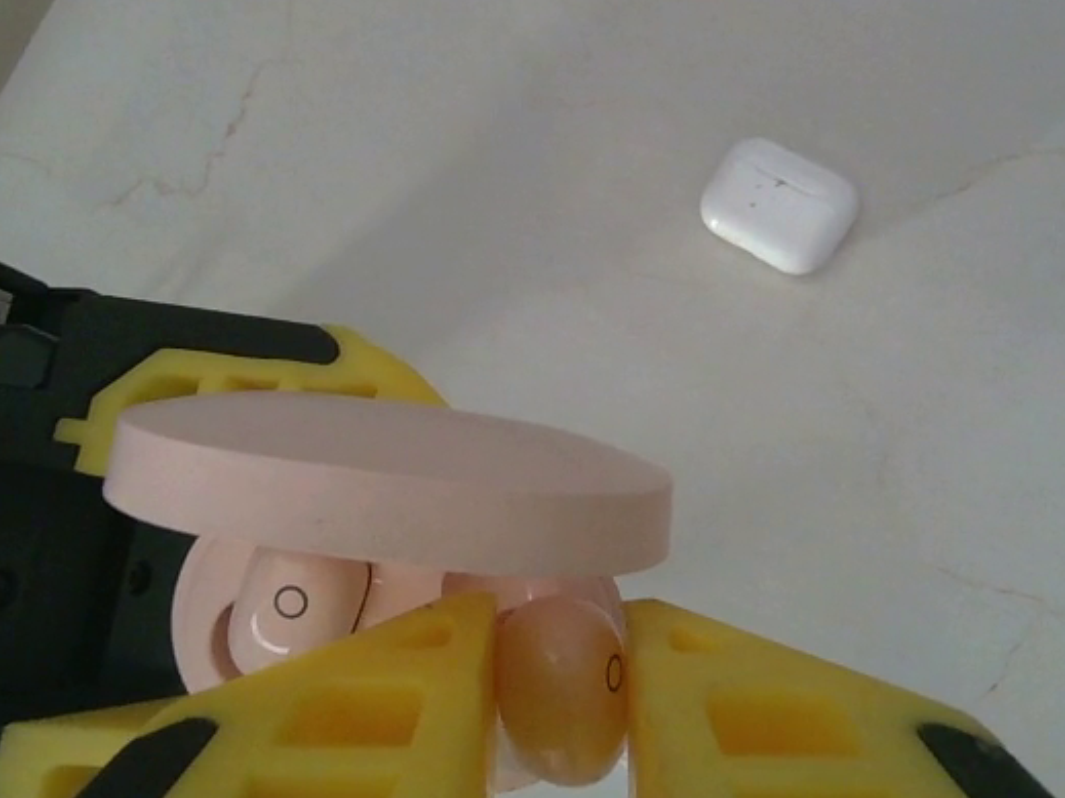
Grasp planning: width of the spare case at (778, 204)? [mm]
58

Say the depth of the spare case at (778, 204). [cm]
32.3

